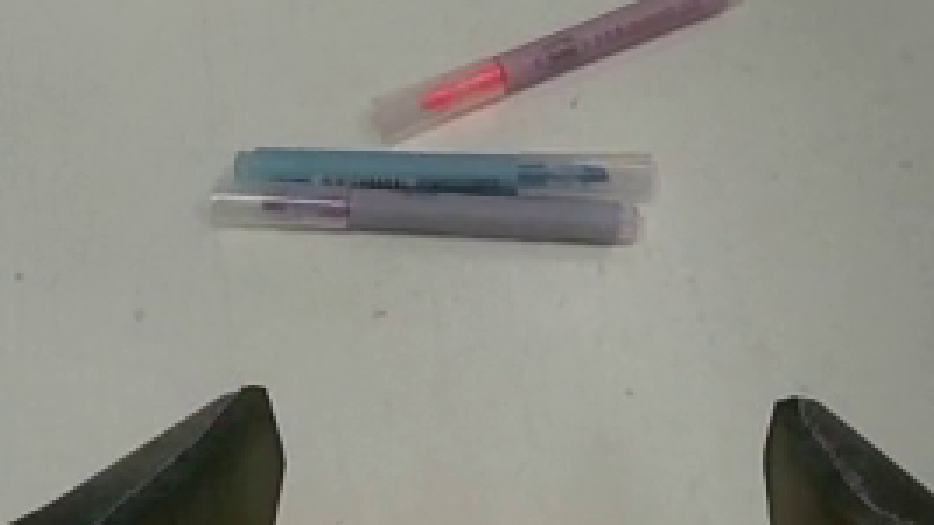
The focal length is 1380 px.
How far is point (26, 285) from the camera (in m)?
0.38
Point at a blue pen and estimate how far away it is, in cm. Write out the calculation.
Pixel: (341, 169)
Opposite edges: (235, 168), (652, 177)
Span in the image = sqrt((652 - 235)^2 + (177 - 168)^2) = 417 px
Real span ≈ 11.9 cm
Distance from the camera = focal length * real span / span in the image = 1380 * 11.9 / 417 = 39.4 cm
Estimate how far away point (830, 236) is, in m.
0.39
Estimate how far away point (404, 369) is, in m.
0.37
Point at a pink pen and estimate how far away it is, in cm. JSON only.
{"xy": [442, 99], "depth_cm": 40.5}
